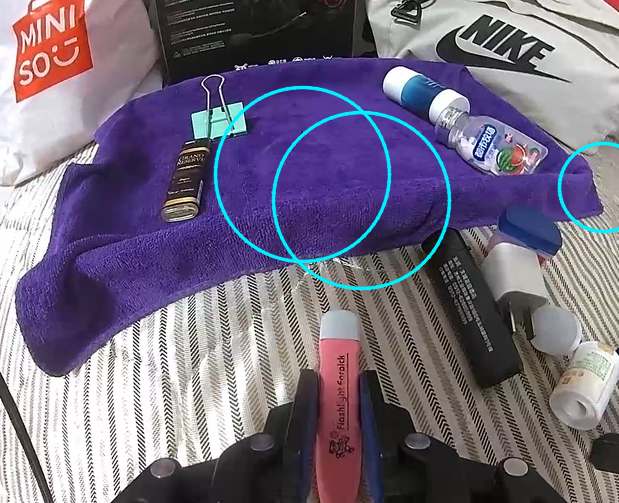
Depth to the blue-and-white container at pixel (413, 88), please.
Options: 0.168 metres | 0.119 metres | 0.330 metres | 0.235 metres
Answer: 0.235 metres
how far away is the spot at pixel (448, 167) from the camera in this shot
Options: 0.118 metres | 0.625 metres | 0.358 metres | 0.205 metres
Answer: 0.205 metres
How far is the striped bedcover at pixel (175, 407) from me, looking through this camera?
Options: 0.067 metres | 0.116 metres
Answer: 0.116 metres
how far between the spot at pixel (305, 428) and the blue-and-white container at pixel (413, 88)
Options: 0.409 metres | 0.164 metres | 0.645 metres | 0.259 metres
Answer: 0.259 metres
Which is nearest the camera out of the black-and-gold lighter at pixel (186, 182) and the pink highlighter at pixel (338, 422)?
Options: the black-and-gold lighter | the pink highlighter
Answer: the pink highlighter
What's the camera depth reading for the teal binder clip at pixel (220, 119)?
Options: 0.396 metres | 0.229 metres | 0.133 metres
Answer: 0.229 metres
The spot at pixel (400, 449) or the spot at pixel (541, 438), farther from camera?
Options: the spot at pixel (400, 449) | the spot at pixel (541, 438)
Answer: the spot at pixel (541, 438)
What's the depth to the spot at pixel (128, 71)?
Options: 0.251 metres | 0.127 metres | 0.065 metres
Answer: 0.251 metres
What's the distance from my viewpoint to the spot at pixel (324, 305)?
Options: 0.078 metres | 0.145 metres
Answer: 0.145 metres
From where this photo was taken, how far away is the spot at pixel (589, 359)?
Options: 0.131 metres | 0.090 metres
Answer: 0.090 metres
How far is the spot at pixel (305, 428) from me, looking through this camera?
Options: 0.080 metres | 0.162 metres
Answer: 0.080 metres
